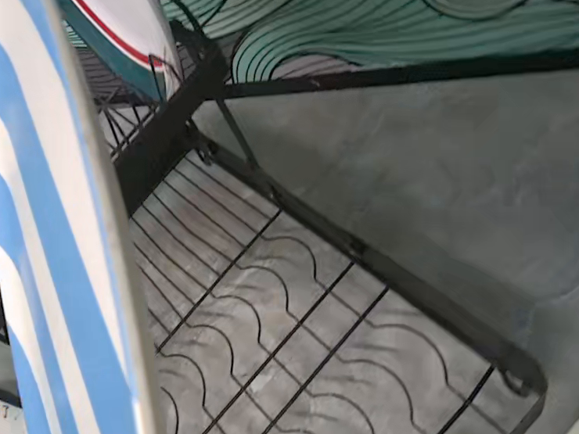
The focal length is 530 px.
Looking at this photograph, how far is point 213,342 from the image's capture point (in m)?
0.493

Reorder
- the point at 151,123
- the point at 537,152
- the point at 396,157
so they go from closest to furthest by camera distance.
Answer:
the point at 151,123 → the point at 537,152 → the point at 396,157

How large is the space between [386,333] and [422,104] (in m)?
0.222

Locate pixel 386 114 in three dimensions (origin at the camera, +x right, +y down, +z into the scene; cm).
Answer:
(8.9, -9.4, 56.8)

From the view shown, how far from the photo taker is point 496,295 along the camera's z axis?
0.450 meters

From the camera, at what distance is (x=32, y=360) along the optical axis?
18.6 centimetres

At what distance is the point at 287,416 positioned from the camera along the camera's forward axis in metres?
0.441

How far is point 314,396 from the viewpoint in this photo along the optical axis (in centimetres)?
44.3

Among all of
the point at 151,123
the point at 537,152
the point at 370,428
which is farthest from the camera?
the point at 537,152

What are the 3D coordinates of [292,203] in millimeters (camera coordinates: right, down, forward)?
(-1, -10, 499)

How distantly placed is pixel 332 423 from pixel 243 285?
0.146m

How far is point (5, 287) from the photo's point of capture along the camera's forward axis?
0.677 ft

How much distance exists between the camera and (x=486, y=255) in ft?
1.537

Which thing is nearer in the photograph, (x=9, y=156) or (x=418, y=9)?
(x=9, y=156)

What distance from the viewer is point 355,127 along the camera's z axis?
0.573 meters

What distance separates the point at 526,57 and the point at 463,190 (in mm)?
167

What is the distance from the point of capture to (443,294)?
1.512 ft

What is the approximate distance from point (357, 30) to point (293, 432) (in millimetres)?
392

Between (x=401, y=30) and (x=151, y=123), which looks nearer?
(x=151, y=123)

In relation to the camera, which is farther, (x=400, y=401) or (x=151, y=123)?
(x=400, y=401)

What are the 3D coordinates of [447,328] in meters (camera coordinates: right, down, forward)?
(0.114, 0.082, 0.440)

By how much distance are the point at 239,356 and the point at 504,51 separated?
0.382m

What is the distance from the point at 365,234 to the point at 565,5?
255mm
